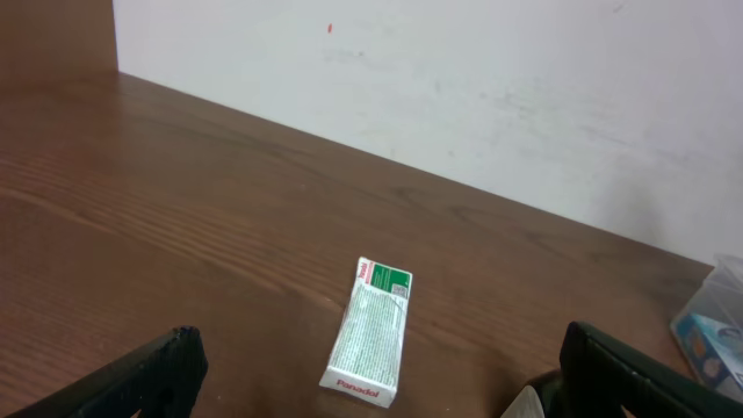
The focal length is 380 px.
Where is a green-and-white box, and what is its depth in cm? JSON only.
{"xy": [372, 331], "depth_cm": 27.4}
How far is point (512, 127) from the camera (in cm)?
55.4
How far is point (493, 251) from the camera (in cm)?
47.0
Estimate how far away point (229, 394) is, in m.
0.242
